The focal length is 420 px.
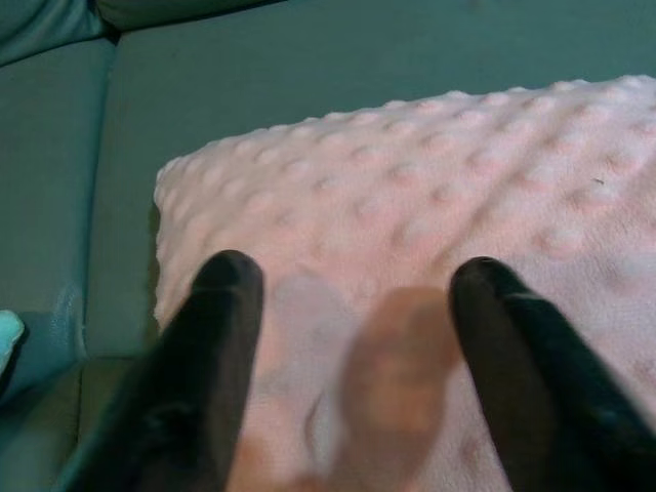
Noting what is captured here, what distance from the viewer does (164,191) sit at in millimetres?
213

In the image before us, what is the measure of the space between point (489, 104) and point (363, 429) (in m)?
0.14

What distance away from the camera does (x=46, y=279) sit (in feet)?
0.88

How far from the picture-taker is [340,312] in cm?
13.4

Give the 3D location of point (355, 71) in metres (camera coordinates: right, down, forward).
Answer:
(0.018, -0.129, 0.310)

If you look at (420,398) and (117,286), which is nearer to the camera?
(420,398)

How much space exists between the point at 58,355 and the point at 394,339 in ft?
0.72

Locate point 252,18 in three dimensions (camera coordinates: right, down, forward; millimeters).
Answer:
(-67, -194, 357)

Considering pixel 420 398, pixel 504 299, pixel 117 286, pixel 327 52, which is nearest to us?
pixel 504 299

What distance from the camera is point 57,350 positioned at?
0.24m

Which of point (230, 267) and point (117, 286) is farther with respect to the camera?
point (117, 286)

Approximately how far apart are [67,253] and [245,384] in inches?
9.81

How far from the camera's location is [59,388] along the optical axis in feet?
0.77

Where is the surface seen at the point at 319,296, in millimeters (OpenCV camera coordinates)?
(-4, 17, 137)

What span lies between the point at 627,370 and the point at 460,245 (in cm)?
5.2

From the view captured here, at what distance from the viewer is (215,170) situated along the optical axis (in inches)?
7.58

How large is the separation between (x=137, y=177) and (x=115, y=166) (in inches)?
1.00

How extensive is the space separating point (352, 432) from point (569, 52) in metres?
0.30

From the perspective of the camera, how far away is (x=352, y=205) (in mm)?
145

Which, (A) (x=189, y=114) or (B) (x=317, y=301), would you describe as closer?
(B) (x=317, y=301)

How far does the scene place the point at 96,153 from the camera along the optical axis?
0.32 m

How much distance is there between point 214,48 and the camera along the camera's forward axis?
349 millimetres

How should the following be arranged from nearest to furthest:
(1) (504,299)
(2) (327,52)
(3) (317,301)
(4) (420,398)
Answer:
(1) (504,299) < (4) (420,398) < (3) (317,301) < (2) (327,52)
